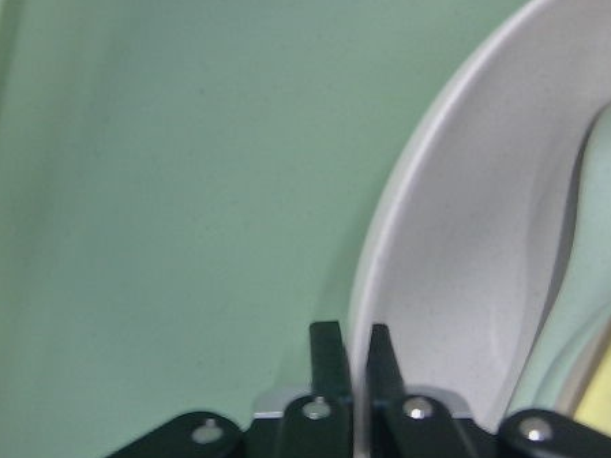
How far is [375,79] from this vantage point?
173mm

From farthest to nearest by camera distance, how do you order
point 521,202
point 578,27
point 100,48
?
point 521,202
point 578,27
point 100,48

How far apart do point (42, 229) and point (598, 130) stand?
0.501 feet

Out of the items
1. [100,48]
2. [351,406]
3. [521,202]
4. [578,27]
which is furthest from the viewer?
[521,202]

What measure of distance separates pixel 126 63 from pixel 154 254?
4.6 centimetres

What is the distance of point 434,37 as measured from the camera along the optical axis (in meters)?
0.178

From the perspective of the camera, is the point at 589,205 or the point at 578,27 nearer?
the point at 578,27

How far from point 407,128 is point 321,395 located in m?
0.090

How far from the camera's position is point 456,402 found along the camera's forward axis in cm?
12.1

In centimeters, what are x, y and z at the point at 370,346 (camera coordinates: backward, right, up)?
(-14.2, 1.4, -2.6)

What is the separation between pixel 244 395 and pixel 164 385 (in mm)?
24

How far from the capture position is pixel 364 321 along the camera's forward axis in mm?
139

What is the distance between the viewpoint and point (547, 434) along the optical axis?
0.351 ft

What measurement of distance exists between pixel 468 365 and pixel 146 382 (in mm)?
91

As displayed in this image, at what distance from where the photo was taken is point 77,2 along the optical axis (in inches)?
5.36

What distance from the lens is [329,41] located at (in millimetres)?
164

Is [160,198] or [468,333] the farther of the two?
[468,333]

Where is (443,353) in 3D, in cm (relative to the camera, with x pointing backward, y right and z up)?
(-18.0, 3.9, -3.5)

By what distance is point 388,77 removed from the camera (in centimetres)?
17.4

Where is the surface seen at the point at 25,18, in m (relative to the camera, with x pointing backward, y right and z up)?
(-0.133, -0.059, 0.044)

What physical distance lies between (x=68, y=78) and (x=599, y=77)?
0.460ft

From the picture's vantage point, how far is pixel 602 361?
0.692 feet

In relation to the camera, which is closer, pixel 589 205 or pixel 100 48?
pixel 100 48
